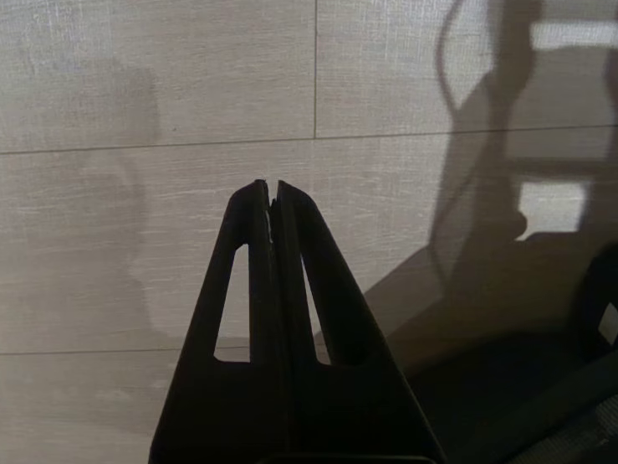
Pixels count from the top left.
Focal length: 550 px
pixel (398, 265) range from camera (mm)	496
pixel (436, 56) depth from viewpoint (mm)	426
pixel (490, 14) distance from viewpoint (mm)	419
